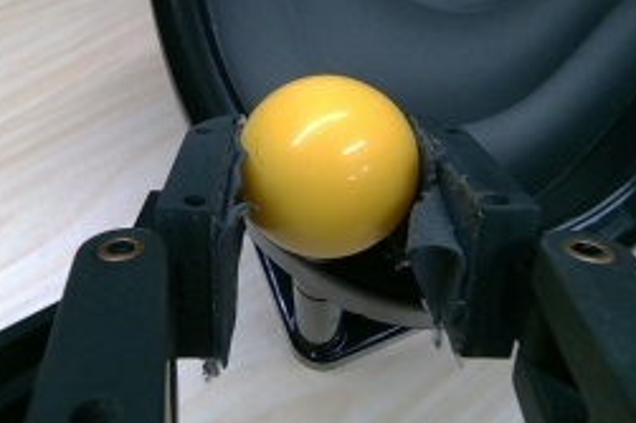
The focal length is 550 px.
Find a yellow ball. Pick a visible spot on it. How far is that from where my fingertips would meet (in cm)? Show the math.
Where the fingertips would meet: at (325, 166), depth ≈ 11.2 cm
Yellow ball: at (330, 165), depth ≈ 9.3 cm
Forward = object depth - fingertip depth = 9.3 - 11.2 = -1.9 cm
Right of the fingertips ≈ -0.1 cm
Down from the fingertips ≈ -0.1 cm
Total distance = sqrt(forward^2 + right^2 + down^2) = sqrt((-1.9)^2 + (-0.1)^2 + (-0.1)^2) = 1.9 cm
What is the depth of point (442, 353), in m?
0.202
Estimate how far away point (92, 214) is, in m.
0.241
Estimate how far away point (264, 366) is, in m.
0.204
